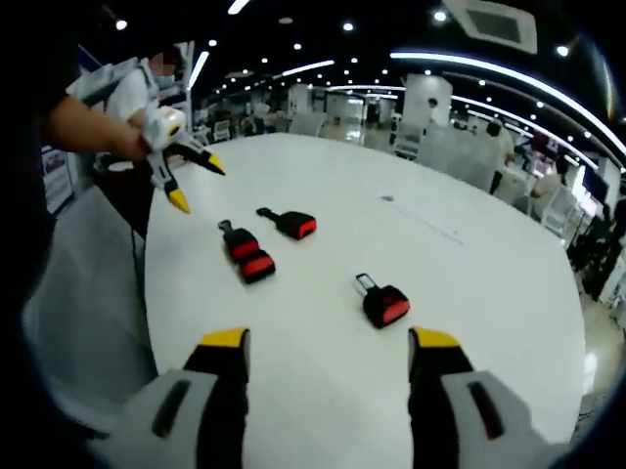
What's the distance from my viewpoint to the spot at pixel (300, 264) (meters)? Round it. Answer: 0.3 m.
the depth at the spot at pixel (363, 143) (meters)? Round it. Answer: 4.7 m or so.
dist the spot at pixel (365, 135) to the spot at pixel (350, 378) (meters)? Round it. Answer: I get 5.4 m.
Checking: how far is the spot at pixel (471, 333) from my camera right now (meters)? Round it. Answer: I'd estimate 0.2 m.
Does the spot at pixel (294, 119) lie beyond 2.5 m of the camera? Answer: No.
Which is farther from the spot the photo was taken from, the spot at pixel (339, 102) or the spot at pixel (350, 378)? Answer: Farther: the spot at pixel (339, 102)
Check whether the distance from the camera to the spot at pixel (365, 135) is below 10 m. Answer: Yes.
